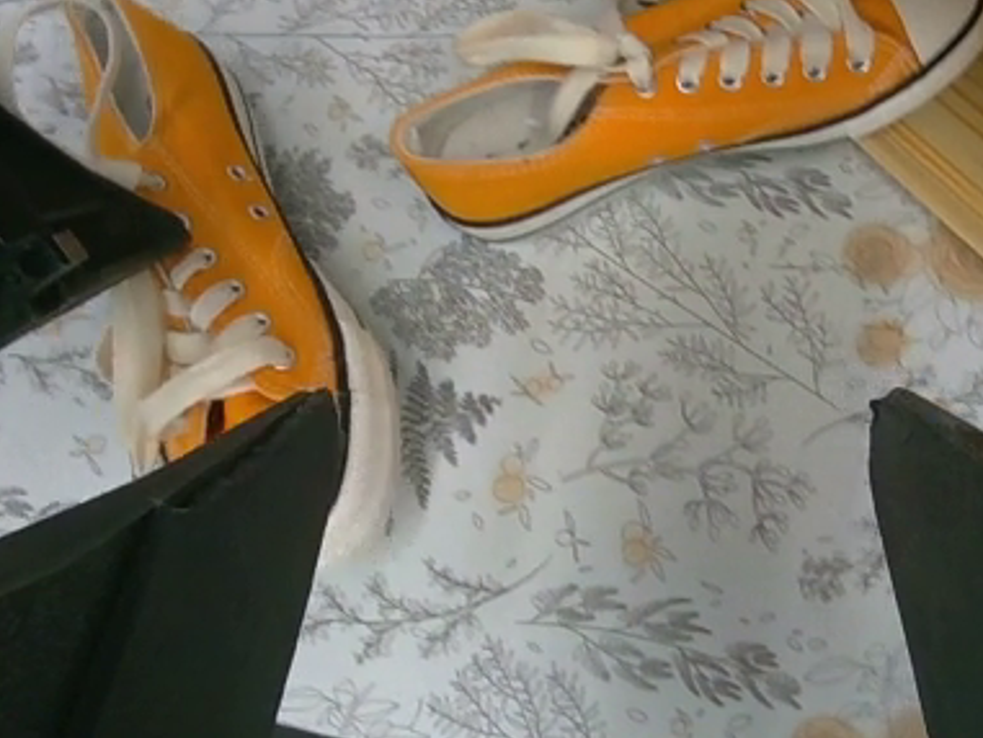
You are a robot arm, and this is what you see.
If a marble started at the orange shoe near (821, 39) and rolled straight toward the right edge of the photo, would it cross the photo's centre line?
no
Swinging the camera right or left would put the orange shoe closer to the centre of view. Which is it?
right
